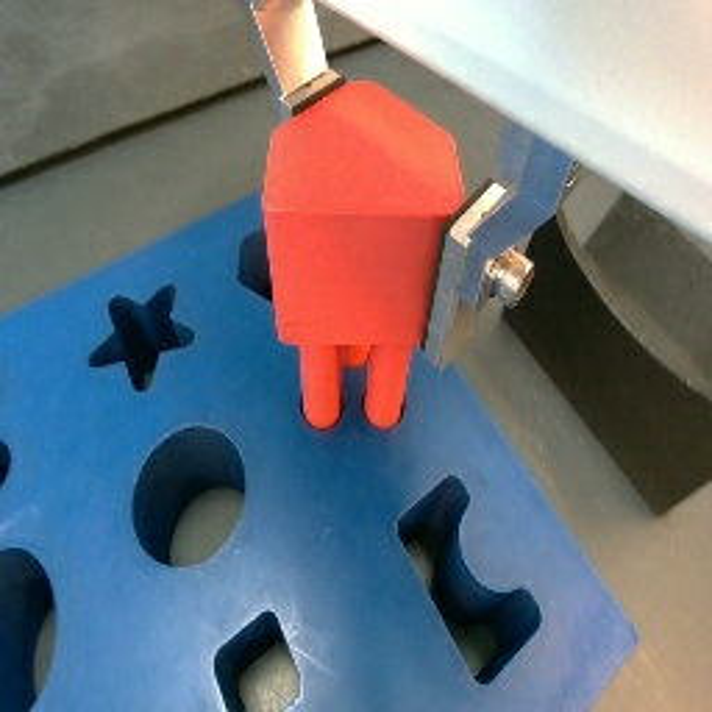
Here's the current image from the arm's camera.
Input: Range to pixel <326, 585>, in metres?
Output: 0.154 metres
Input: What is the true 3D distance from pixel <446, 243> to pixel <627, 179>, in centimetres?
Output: 5.0 centimetres
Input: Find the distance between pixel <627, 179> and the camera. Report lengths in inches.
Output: 2.6 inches
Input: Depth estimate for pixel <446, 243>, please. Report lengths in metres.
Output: 0.114 metres
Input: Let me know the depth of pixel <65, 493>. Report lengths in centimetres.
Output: 16.5 centimetres
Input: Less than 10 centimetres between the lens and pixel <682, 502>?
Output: no
